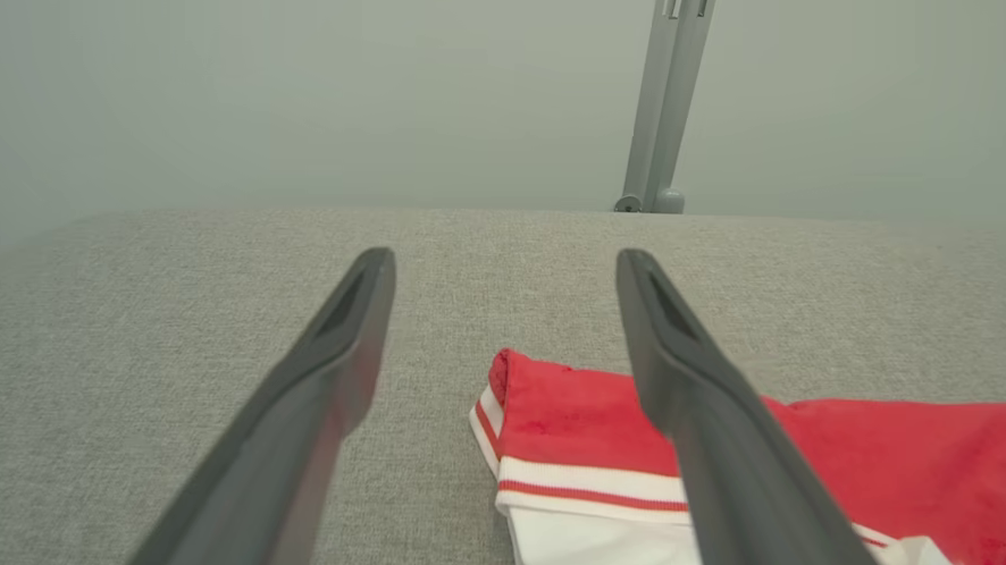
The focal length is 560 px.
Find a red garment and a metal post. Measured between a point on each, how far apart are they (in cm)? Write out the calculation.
Red garment: pixel (897, 460), depth: about 20.5 cm
Metal post: pixel (681, 28), depth: about 65.1 cm
Offset in the image plane: about 33.4 cm
Depth offset = 65.1 - 20.5 = 44.6 cm
Distance = sqrt(offset in the image plane^2 + depth offset^2) = sqrt(33.4^2 + 44.6^2) = 55.7 cm
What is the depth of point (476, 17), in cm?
63.2
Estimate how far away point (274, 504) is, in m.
0.063
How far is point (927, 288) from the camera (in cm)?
34.5
